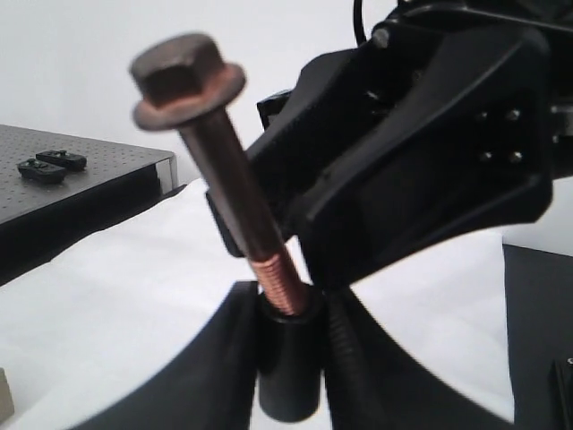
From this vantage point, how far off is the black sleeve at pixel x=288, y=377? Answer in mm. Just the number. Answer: 107
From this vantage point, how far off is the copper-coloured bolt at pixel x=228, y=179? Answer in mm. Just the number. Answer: 78
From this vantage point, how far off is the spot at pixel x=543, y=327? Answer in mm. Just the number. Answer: 505
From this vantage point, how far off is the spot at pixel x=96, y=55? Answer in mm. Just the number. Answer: 878
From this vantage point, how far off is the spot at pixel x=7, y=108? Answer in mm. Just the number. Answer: 1033
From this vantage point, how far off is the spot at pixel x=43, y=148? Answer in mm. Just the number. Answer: 891
